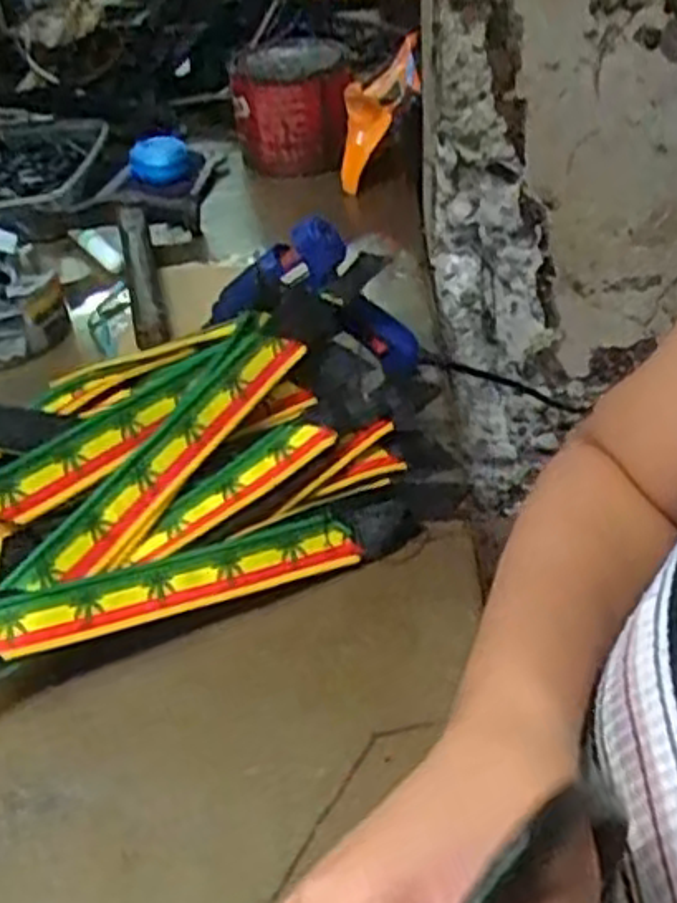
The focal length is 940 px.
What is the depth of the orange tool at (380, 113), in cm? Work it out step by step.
Edges: (417, 31), (347, 195)
Physical size parallel to the image plane ~ 13.9 cm
Apparent size = sqrt((417 - 347)**2 + (195 - 31)**2) = 178 px
Depth = focal length * physical size / apparent size = 940 * 13.9 / 178 = 73.4 cm
